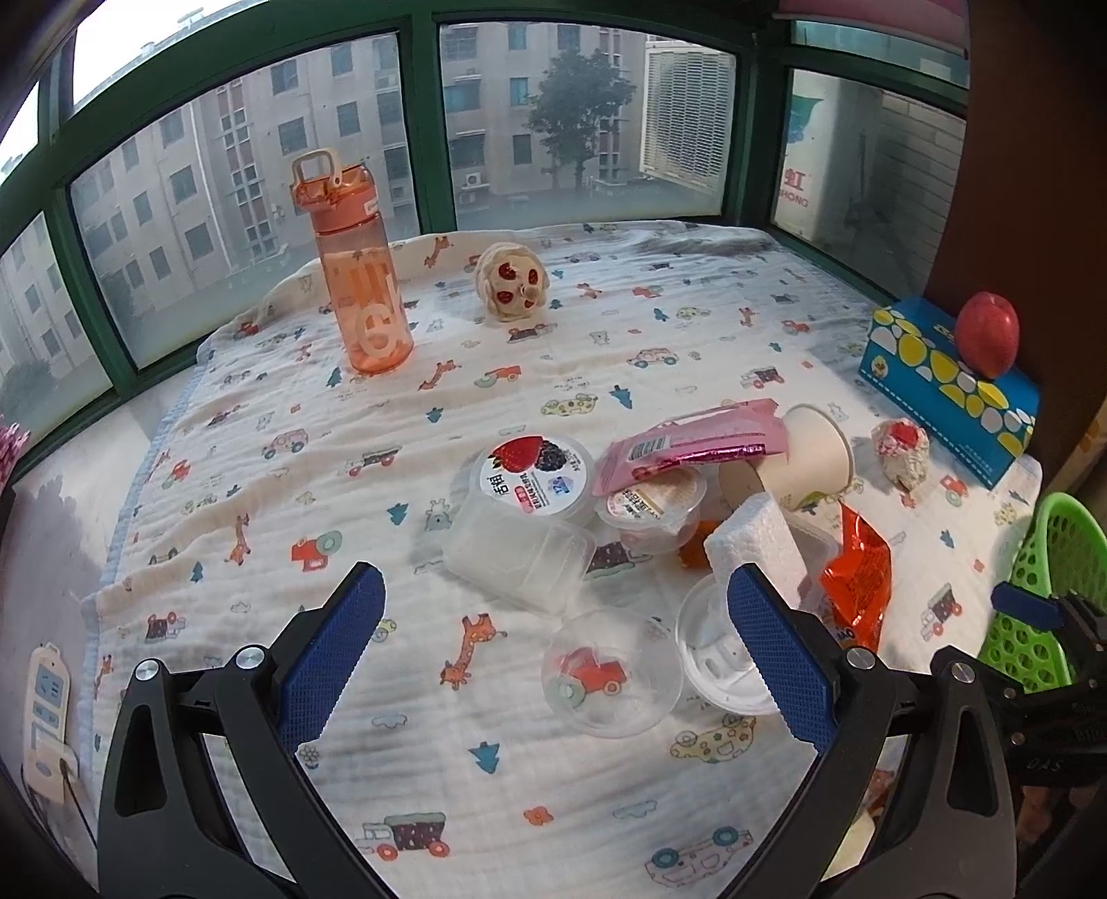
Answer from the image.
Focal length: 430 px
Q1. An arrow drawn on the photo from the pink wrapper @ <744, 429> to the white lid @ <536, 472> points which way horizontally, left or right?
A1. left

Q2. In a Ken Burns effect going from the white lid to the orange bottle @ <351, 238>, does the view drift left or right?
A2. left

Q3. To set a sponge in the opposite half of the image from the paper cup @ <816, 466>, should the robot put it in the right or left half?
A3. left

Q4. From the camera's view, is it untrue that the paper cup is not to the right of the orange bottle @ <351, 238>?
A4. yes

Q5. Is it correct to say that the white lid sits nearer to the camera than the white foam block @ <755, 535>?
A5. no

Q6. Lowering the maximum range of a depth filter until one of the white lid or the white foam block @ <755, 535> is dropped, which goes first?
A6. the white lid

